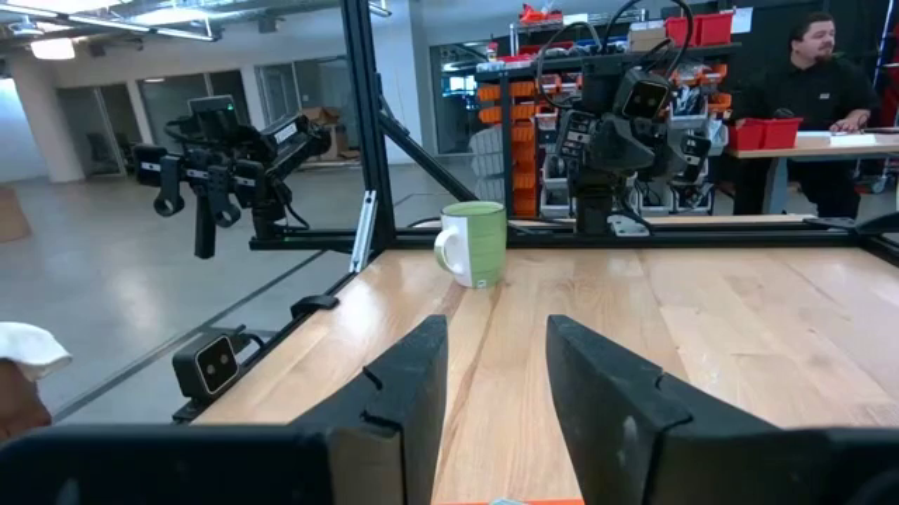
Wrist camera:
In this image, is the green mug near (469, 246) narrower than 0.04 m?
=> No
